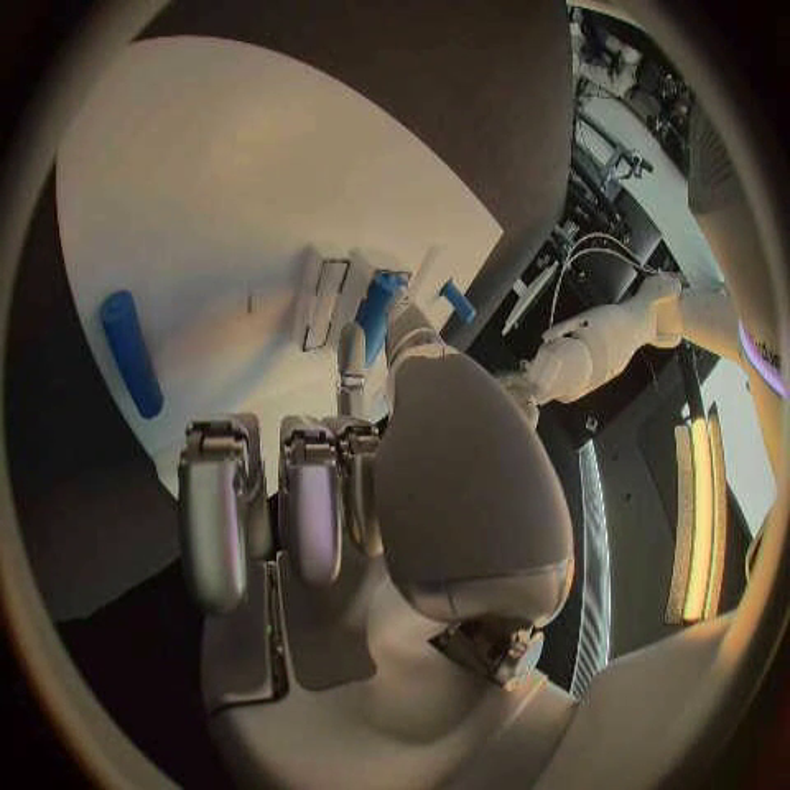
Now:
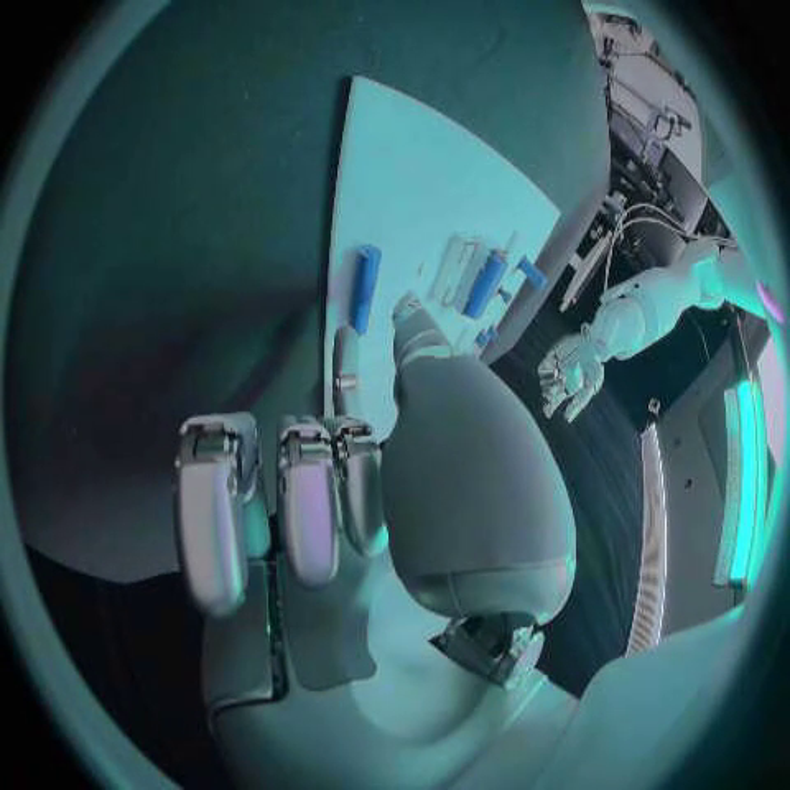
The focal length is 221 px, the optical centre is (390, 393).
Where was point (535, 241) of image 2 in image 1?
[466, 266]
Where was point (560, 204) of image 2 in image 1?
[505, 225]
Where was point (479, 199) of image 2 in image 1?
[357, 192]
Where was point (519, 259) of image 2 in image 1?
[441, 284]
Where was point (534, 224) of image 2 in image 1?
[463, 242]
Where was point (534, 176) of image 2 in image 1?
[463, 173]
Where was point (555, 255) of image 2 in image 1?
[490, 285]
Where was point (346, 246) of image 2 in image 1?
[105, 296]
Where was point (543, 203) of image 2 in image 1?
[479, 216]
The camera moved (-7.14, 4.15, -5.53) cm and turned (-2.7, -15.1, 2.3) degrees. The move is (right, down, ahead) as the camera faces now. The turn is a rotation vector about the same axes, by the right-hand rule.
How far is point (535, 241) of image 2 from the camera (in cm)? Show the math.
Same point in image 1: (466, 266)
Lens distortion: too large to triangulate
Depth ≈ 26.7 cm
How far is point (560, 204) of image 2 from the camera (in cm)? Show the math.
Same point in image 1: (505, 225)
Lens distortion: too large to triangulate
Depth ≈ 24.2 cm
